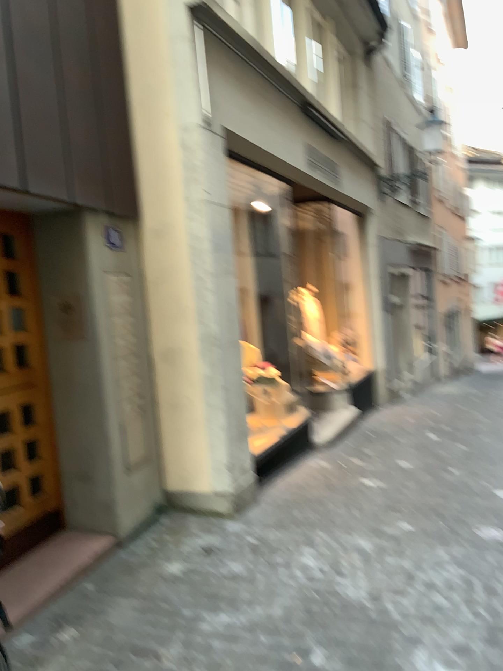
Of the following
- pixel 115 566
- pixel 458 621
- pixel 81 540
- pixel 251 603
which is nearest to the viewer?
pixel 458 621

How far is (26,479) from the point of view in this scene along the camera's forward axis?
350 cm

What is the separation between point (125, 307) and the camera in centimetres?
394

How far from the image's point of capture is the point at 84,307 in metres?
3.63

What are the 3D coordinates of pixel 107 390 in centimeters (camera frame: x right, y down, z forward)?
(-95, 37, 369)

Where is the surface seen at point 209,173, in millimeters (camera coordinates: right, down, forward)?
(-308, -1151, 4027)

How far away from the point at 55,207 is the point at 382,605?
292 cm

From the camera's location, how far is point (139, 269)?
13.6 feet

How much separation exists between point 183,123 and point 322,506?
302 cm

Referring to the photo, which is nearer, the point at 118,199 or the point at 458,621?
the point at 458,621

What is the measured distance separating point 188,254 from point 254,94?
1.69 metres

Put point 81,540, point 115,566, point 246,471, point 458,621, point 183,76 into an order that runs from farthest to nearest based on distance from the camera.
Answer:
point 246,471, point 183,76, point 81,540, point 115,566, point 458,621

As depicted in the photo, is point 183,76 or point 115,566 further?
point 183,76

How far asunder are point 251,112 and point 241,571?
11.7 ft

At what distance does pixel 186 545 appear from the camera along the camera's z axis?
368 cm

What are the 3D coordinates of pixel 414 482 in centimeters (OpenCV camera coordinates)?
(138, 127, 479)

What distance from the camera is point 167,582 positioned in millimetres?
3189

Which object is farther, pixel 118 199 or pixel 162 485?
pixel 162 485

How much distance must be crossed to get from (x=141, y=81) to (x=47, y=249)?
144cm

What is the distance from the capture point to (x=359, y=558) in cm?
341

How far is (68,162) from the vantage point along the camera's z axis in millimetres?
3277

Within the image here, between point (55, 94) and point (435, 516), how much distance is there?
3722 millimetres

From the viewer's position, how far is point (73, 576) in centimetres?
322
